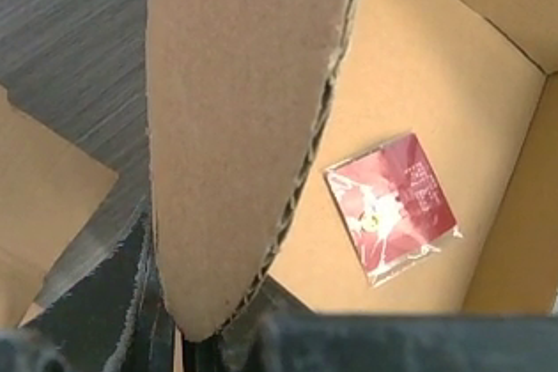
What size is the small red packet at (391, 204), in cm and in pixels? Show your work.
True size ≈ 6.6 cm
Endpoints: (368, 152), (416, 259)
Size in the image = √((416 - 368)² + (259 - 152)²) = 117 px
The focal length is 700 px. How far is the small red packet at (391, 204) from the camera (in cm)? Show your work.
Distance = focal length × true size / size in the image = 700 × 6.6 / 117 = 39.5 cm
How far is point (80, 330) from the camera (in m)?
0.08
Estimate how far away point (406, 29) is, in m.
0.42
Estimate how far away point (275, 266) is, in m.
0.36
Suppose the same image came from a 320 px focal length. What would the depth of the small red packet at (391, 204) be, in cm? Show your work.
Distance = focal length × true size / size in the image = 320 × 6.6 / 117 = 18.1 cm
